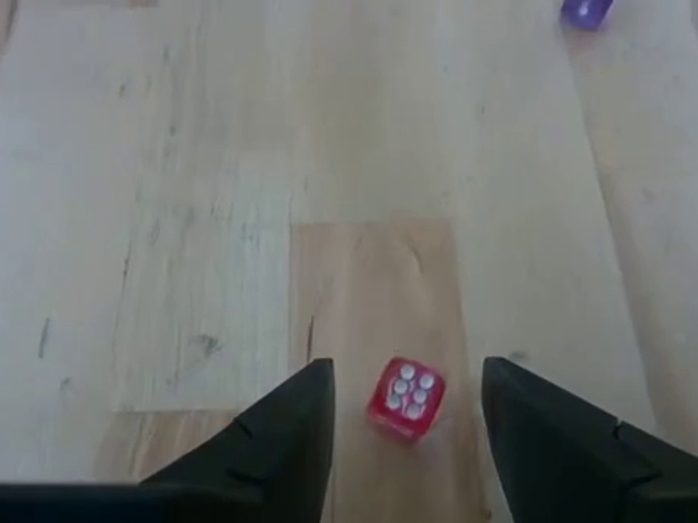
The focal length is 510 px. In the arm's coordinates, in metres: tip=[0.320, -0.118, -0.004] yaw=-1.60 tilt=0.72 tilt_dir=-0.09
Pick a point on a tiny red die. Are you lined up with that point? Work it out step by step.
Tiny red die: pixel (404, 399)
Where the gripper would land, going straight down: (413, 375)
Offset right in the image ≈ -0.002 m
Offset up in the image ≈ -0.005 m
Image right, in the arm's axes = (cos(yaw), sin(yaw)) = (cos(-1.60), sin(-1.60)) = (-0.029, -1.000)
Image up, in the arm's axes = (-sin(yaw), cos(yaw)) = (1.000, -0.029)
Move = offset right × image right + offset up × image up = -0.002 × (-0.029, -1.000) + (-0.005) × (1.000, -0.029) = (-0.005, 0.002) m
New position = tip + move = (0.320, -0.118) + (-0.005, 0.002) = (0.315, -0.116) m
Length of the move = √((-0.005)² + 0.002²) = 0.005 m
Lined up (within 0.02 m)? 0.005 < 0.02, so yes
